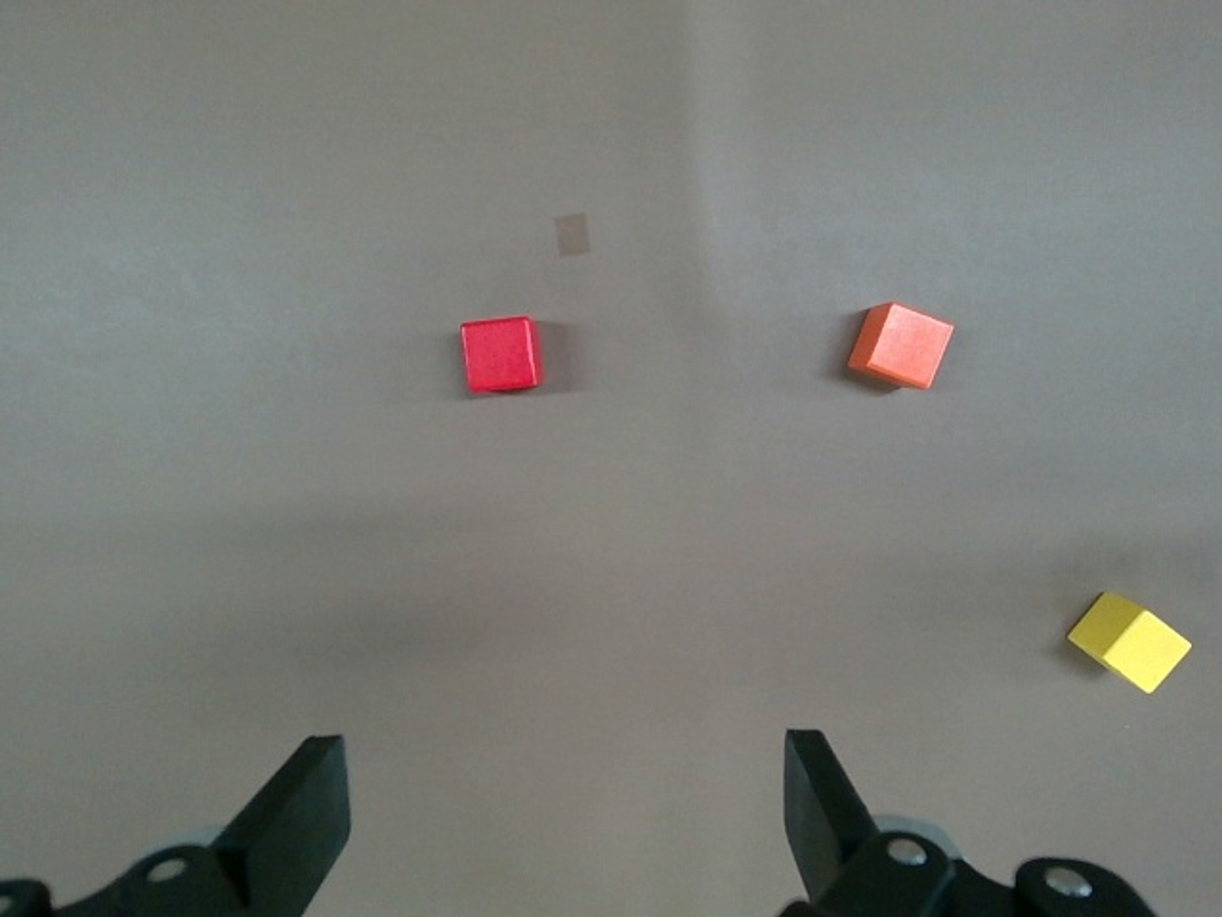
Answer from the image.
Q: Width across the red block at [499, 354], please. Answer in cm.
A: 5.6 cm
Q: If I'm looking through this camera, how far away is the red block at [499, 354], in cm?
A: 52.6 cm
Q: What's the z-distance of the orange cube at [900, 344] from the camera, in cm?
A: 52.6 cm
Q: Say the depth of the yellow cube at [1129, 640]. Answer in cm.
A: 55.9 cm
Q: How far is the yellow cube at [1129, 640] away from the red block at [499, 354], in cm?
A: 52.1 cm
